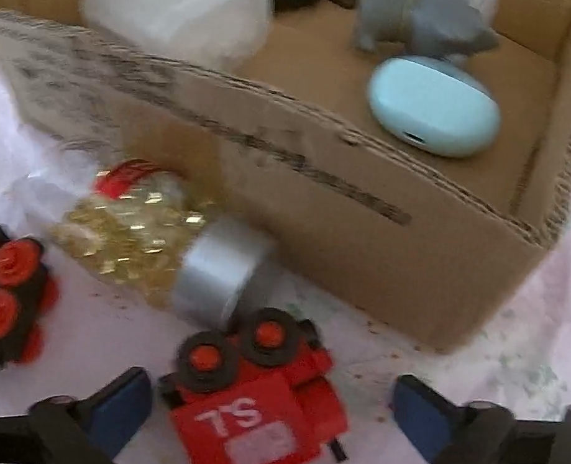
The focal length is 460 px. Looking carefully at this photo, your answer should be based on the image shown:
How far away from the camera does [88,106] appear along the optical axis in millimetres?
168

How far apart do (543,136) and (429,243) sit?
133 mm

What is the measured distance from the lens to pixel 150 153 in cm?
16.6

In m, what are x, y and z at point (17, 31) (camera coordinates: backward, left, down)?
(-0.155, 0.109, -0.086)

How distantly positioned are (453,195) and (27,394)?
156 mm

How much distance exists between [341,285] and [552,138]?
0.11 metres

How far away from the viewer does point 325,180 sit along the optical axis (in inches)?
4.85

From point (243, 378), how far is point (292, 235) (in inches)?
1.94

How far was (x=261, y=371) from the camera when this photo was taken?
13.0 cm

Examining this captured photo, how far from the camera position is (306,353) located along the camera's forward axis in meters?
0.14

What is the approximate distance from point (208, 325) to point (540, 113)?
211 mm

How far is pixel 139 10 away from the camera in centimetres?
18.9

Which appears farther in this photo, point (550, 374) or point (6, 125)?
point (6, 125)

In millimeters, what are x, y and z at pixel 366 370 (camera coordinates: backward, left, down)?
(-157, -29, 49)

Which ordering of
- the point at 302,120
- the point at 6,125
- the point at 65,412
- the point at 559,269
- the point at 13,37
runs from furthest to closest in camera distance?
the point at 6,125
the point at 559,269
the point at 13,37
the point at 302,120
the point at 65,412

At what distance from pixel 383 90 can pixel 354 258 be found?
0.09 m

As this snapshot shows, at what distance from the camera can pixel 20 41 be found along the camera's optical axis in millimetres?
161

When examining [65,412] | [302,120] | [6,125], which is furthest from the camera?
[6,125]

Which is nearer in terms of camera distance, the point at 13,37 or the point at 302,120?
the point at 302,120

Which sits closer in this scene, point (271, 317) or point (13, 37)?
point (271, 317)

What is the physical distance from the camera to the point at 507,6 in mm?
263

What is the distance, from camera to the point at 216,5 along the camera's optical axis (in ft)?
0.61

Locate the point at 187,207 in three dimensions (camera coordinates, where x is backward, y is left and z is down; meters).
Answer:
(-0.148, 0.031, -0.008)
